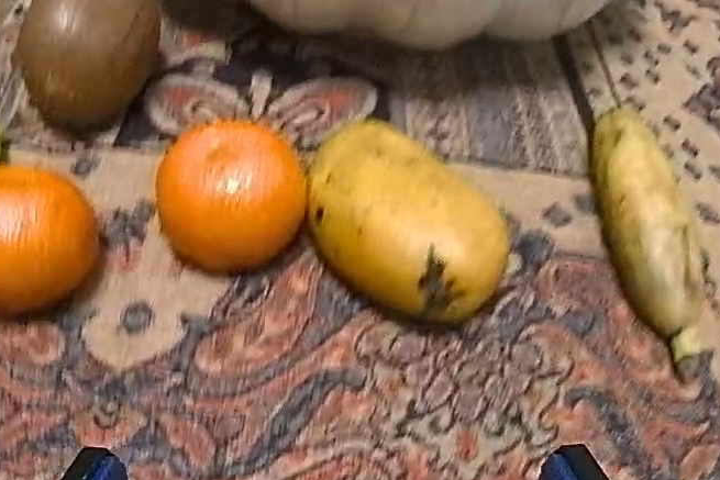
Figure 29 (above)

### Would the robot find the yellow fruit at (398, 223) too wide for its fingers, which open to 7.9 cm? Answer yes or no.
no

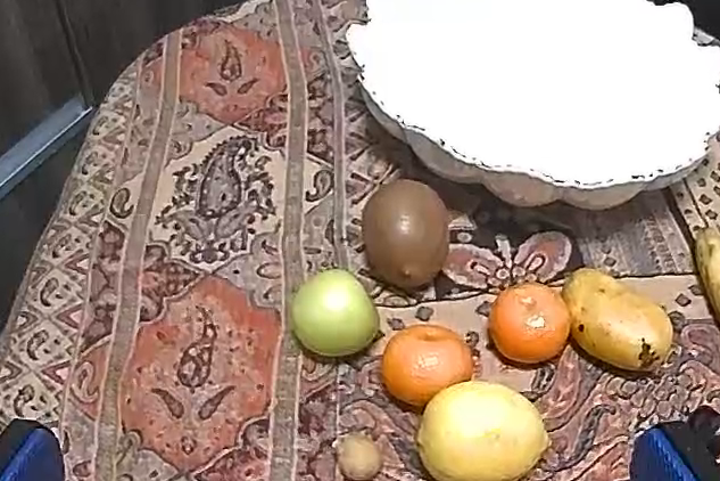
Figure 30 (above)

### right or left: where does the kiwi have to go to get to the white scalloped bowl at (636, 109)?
right

